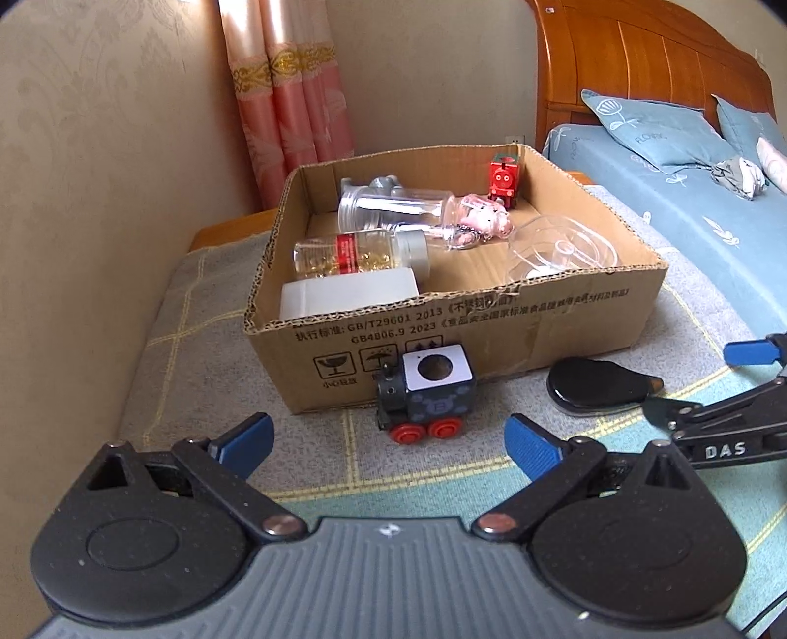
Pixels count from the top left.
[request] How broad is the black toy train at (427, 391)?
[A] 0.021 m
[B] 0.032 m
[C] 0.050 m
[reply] [C]
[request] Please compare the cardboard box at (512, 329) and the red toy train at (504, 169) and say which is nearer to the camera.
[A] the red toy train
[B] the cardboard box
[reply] [B]
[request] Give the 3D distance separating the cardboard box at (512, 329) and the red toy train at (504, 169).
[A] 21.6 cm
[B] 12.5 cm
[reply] [A]
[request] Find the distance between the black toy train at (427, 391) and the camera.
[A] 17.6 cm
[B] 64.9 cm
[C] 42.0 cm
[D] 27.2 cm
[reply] [A]
